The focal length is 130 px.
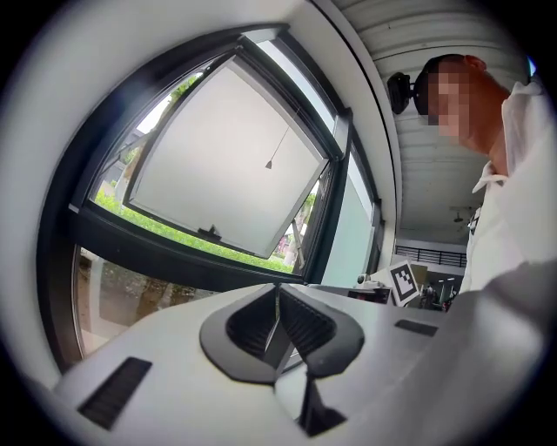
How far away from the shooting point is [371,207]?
2032 mm

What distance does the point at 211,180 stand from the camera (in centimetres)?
55.0

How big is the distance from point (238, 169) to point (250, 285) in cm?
50.6

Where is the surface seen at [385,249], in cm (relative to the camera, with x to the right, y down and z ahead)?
(246.6, 63.4, 246.7)

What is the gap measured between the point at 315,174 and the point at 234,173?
524 mm

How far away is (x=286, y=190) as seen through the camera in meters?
0.784

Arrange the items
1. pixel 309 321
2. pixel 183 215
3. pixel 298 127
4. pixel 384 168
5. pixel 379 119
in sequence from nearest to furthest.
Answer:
1. pixel 309 321
2. pixel 183 215
3. pixel 298 127
4. pixel 379 119
5. pixel 384 168

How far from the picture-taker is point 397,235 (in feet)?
10.867

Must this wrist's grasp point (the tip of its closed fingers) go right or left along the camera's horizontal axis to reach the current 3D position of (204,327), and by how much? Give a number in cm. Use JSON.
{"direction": "left", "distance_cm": 4.1}

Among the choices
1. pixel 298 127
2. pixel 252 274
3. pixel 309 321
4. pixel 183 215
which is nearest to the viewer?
pixel 309 321

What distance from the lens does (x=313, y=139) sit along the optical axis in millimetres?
688

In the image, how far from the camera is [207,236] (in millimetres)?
586

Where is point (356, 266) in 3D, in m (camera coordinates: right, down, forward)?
(1.046, 0.602, 1.546)

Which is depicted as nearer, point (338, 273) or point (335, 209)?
point (335, 209)

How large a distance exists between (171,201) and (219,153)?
0.300m

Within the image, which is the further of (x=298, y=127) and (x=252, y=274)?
(x=298, y=127)

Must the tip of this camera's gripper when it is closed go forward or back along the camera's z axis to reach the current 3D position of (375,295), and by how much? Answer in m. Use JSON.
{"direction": "forward", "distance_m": 0.043}

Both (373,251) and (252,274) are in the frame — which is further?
(373,251)

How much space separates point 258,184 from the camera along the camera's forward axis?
67.4 cm

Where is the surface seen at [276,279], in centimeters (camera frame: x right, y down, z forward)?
(-0.5, 21.8, 47.4)

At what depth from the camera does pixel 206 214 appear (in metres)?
0.585

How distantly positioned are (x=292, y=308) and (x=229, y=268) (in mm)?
315

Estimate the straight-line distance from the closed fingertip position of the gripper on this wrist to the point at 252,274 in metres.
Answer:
0.330

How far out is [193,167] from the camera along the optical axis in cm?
48.7

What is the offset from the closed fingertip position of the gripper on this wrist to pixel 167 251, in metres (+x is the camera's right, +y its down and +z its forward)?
(-0.257, 0.014, 0.134)

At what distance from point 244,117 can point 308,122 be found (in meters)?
0.324

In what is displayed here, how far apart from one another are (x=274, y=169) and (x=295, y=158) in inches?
6.20
